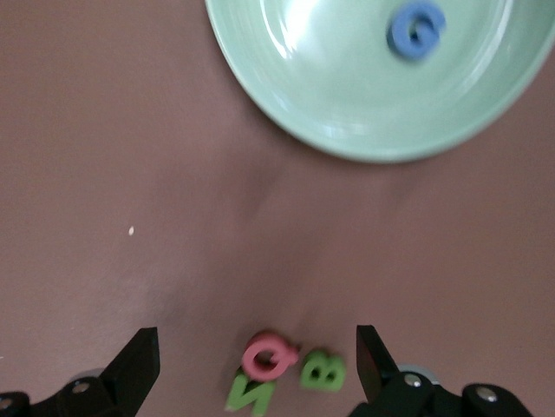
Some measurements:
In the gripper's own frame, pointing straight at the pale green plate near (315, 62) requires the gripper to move up.
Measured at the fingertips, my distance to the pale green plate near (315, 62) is 0.157 metres.
